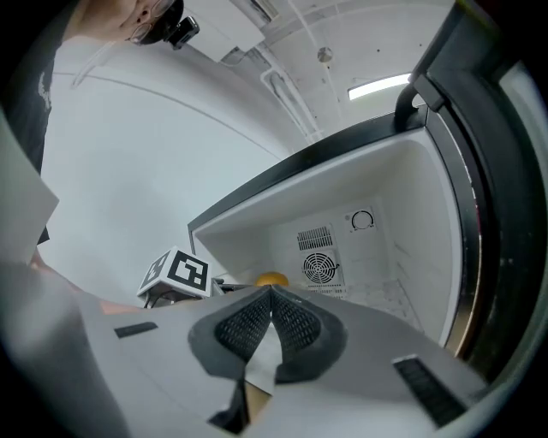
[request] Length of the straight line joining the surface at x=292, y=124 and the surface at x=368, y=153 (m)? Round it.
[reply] about 2.96 metres
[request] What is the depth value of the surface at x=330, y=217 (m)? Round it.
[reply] about 0.28 metres
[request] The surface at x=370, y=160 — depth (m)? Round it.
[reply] about 0.08 metres
